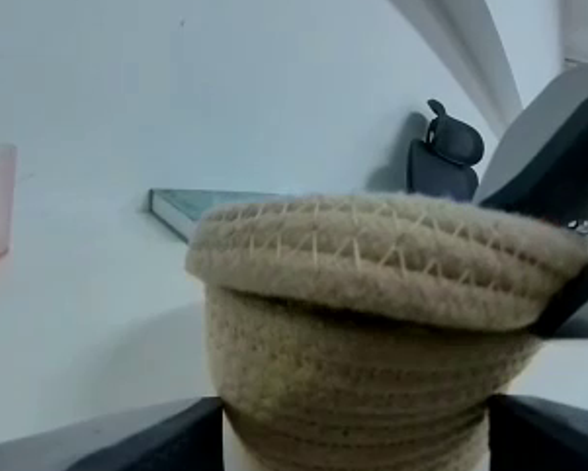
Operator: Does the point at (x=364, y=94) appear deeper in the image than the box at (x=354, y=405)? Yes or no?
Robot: Yes
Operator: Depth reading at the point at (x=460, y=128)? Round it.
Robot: 35 inches
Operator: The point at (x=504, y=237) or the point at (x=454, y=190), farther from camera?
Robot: The point at (x=454, y=190)
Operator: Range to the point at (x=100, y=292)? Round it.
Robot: 9 inches
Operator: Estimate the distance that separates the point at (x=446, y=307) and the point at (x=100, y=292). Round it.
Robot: 11 inches
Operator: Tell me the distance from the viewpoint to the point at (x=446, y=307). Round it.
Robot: 2 inches
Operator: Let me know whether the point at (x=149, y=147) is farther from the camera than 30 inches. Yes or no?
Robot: No
